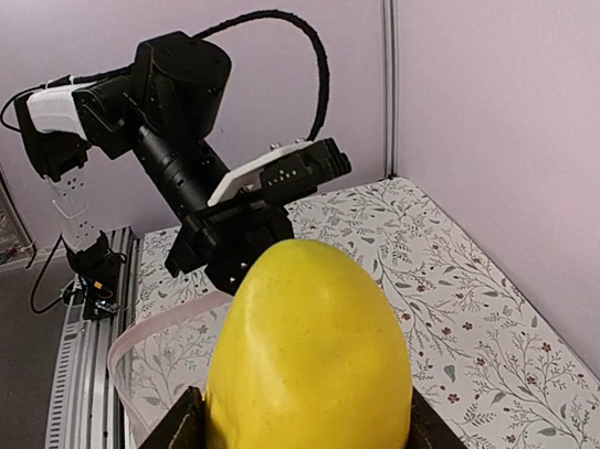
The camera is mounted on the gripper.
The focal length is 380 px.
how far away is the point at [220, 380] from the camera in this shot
About 3.2 inches.
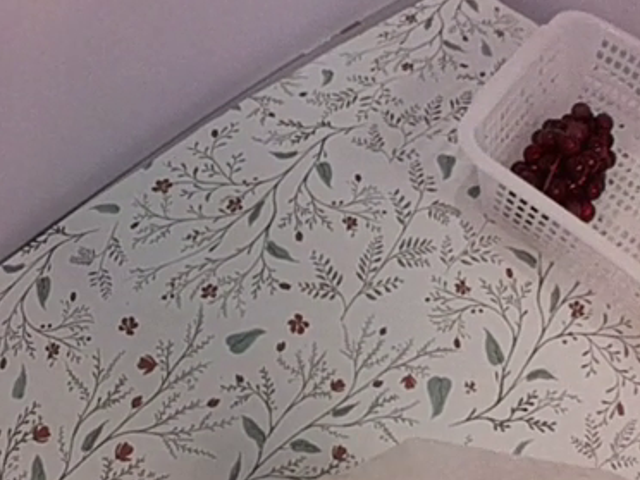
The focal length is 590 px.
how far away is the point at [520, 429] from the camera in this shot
About 16.7 inches.
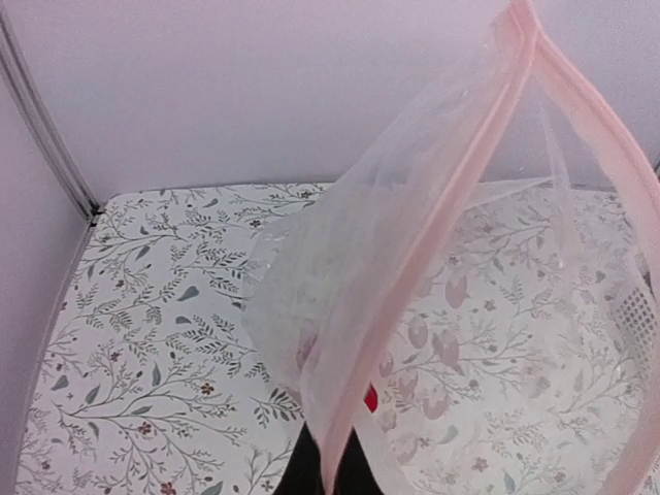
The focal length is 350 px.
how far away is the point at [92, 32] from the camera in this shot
About 13.5 inches.
